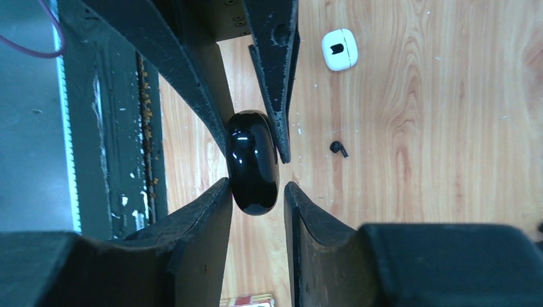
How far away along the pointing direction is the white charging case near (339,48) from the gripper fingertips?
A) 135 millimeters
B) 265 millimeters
B
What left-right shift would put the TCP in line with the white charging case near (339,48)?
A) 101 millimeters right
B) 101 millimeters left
A
